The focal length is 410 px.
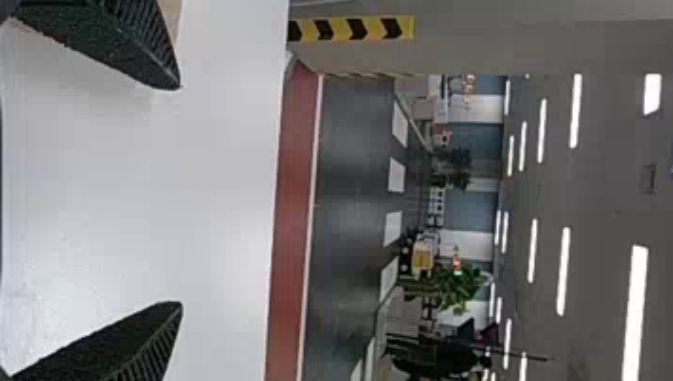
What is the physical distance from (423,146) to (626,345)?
25.699 ft

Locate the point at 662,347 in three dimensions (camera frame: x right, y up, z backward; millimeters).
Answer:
(2522, -1219, -3094)

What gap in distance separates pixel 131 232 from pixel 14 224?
10.4cm

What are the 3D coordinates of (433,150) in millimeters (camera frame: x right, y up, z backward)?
(3042, 1252, -12929)

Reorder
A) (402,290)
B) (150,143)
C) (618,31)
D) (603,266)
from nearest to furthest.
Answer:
(150,143) < (618,31) < (603,266) < (402,290)

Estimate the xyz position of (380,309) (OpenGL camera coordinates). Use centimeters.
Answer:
(68.6, -188.7, -646.8)

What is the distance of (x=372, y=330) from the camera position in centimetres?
606.5

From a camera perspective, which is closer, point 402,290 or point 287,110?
point 287,110

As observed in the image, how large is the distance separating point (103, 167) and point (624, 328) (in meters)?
4.729

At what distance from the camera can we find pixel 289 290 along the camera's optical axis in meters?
2.876

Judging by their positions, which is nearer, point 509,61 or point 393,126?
point 509,61

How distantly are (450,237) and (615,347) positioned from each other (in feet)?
28.008

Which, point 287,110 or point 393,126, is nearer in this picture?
point 287,110

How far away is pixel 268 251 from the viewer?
64.4cm

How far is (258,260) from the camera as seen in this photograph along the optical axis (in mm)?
612

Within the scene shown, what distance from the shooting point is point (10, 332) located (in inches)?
10.74

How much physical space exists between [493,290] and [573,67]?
10.158 metres

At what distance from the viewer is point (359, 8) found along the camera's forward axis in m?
2.238

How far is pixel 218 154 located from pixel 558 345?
6.786 meters

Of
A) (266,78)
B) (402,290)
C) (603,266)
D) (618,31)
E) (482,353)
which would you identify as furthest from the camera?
(402,290)

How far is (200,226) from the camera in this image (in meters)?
0.468

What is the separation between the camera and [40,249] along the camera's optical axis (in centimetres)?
28.9

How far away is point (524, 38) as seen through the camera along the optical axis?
212.9cm
